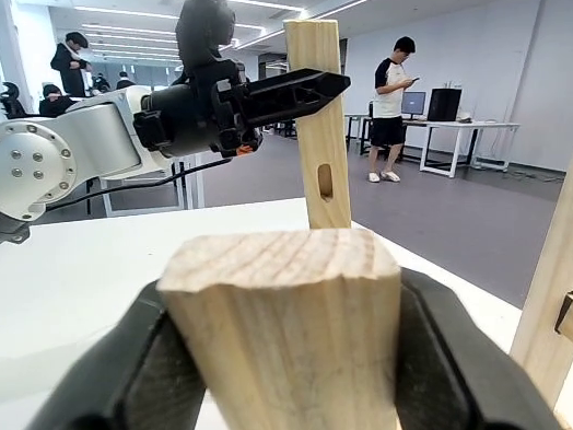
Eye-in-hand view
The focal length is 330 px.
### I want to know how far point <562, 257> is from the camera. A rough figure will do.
7 inches

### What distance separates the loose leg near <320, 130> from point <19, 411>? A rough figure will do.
13 inches

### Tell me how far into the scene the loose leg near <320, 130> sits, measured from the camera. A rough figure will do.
9 inches

